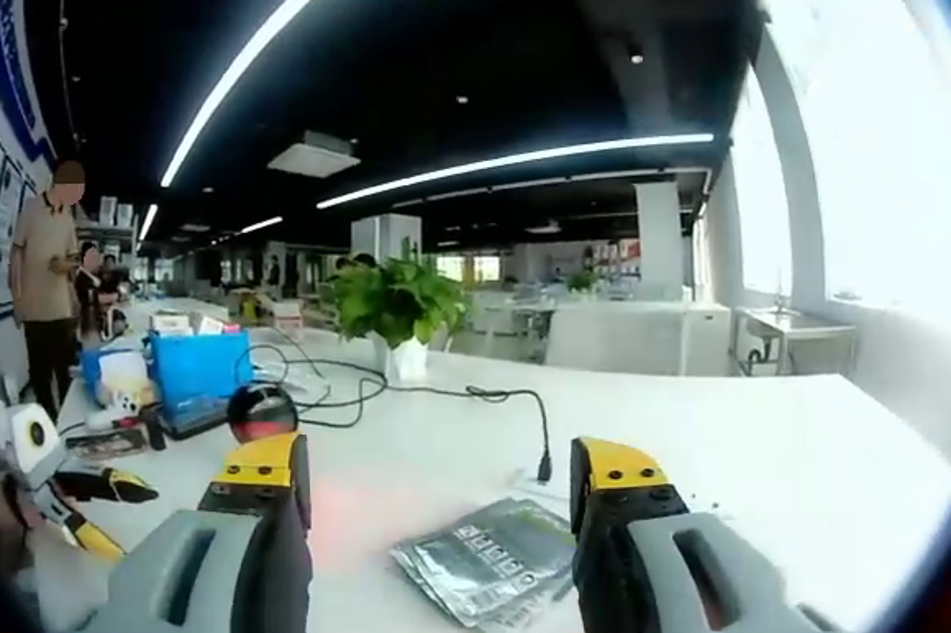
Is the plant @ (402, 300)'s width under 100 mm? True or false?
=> false
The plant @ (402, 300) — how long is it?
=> 303 mm end to end.
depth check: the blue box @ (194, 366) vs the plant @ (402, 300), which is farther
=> The plant is the more distant one.
